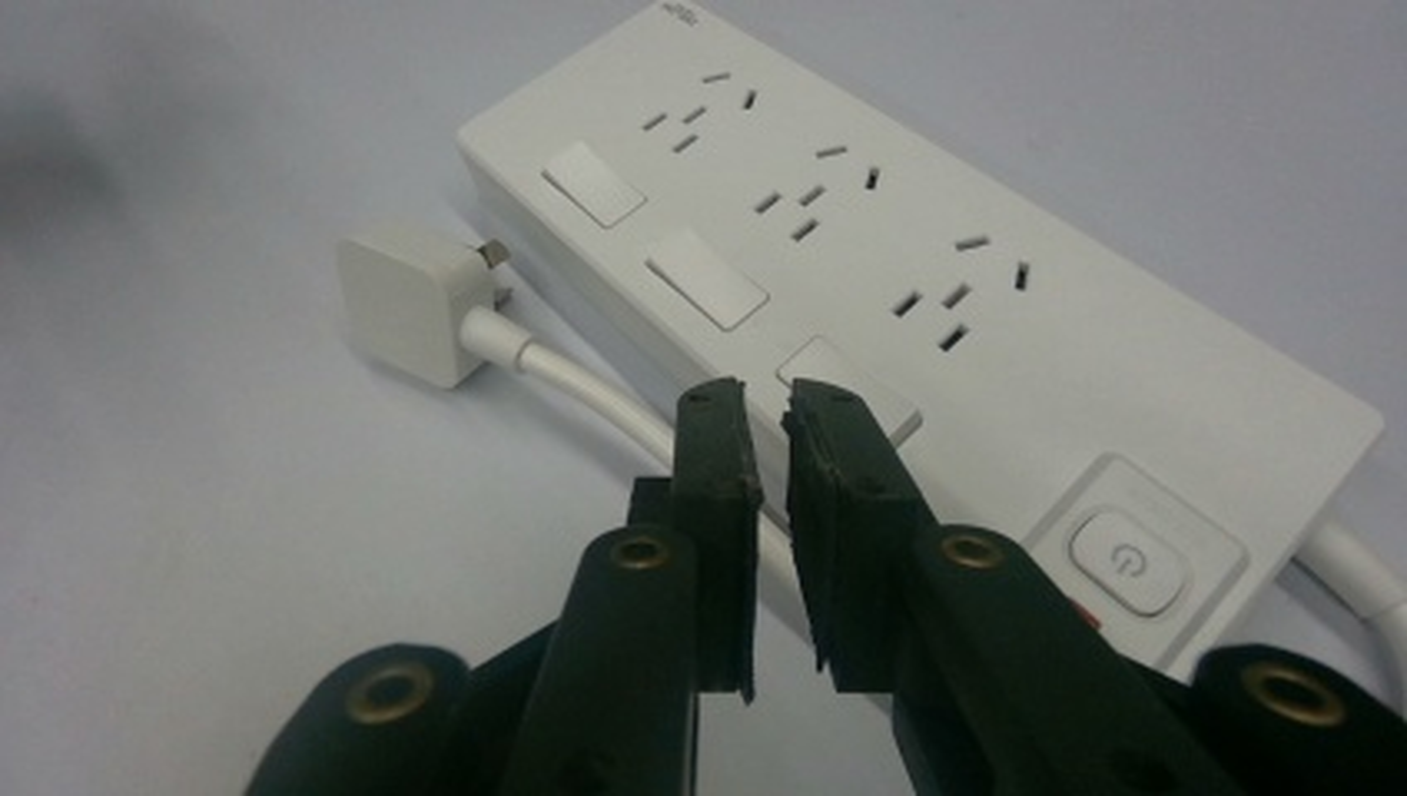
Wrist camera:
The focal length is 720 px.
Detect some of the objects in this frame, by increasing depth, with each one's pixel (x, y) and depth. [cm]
- white power plug: [409, 290], 17.1 cm
- white power strip: [735, 210], 18.0 cm

